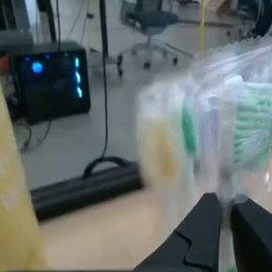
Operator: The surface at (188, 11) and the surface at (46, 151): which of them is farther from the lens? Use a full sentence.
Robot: In terms of distance to the camera, between the surface at (188, 11) and the surface at (46, 151) the larger belongs to the surface at (188, 11).
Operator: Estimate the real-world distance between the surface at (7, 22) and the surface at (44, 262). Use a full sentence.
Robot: A string stretched from the surface at (7, 22) to the surface at (44, 262) would measure 2.48 metres.
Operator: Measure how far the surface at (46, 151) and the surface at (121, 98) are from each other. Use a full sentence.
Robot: The 3D distance between the surface at (46, 151) and the surface at (121, 98) comes to 0.89 metres.
